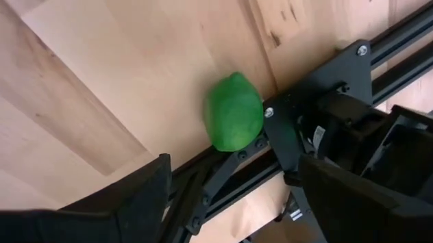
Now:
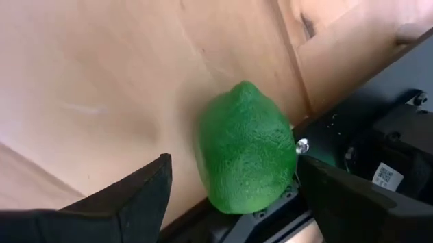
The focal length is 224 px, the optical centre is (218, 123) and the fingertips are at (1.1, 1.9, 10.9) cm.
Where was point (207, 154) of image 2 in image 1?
[213, 110]
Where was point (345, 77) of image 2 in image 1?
[301, 70]
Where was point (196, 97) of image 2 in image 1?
[208, 79]
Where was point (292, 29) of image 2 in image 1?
[265, 41]
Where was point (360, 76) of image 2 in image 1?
[308, 71]
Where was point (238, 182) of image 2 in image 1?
[228, 126]
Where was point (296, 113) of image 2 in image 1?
[268, 92]
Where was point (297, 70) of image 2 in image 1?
[269, 65]
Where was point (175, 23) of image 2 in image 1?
[197, 36]
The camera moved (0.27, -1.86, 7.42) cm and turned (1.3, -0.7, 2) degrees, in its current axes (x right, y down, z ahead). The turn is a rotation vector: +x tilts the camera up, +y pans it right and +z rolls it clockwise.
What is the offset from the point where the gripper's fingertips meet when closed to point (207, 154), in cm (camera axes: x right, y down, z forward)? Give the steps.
In image 1: (213, 110)
Lens distortion: small
With the camera's turn undone = (213, 110) rotated by (-1.3, 0.7, -2) degrees = (215, 115)
Parallax in y = 115 − 154 = -39 px
Pixels from centre = 115 − 123 = -8 px
Depth = (focal length × move down − pixels from centre × move ahead) ÷ parallax = (224 × (-1.86) − (-8) × 7.42) ÷ (-39) = (-416.64 − (-59.36)) ÷ (-39) = -357.28 ÷ (-39) = 9.2 cm
Right of the camera = (x − centre x) × depth ÷ focal length = (207 − 218) × 9.2 ÷ 224 = -0.5 cm
Down from the camera = (y − centre y) × depth ÷ focal length = (154 − 123) × 9.2 ÷ 224 = 1.3 cm
From the fingertips = (right, down, depth) − fingertips = (-0.5, 1.3, 9.2) − (1.1, 1.9, 10.9) = (-1.6, -0.6, -1.7) cm
If I closed now, would that point be between the fingertips? maybe
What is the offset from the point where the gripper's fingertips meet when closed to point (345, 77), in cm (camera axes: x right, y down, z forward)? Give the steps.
In image 1: (301, 70)
Lens distortion: small
With the camera's turn undone = (301, 70) rotated by (-1.3, 0.7, -2) degrees = (302, 72)
Parallax in x = 302 − 345 = -43 px
Pixels from centre = 302 − 218 = 84 px
Depth = (focal length × move right − pixels from centre × move ahead) ÷ parallax = (224 × 0.27 − 84 × 7.42) ÷ (-43) = (60.48 − 623.28) ÷ (-43) = -562.8 ÷ (-43) = 13.1 cm
Right of the camera = (x − centre x) × depth ÷ focal length = (345 − 218) × 13.1 ÷ 224 = 7.4 cm
Down from the camera = (y − centre y) × depth ÷ focal length = (77 − 123) × 13.1 ÷ 224 = -2.7 cm
From the fingertips = (right, down, depth) − fingertips = (7.4, -2.7, 13.1) − (1.1, 1.9, 10.9) = (6.3, -4.6, 2.2) cm
If I closed now, would that point be between the fingertips? no
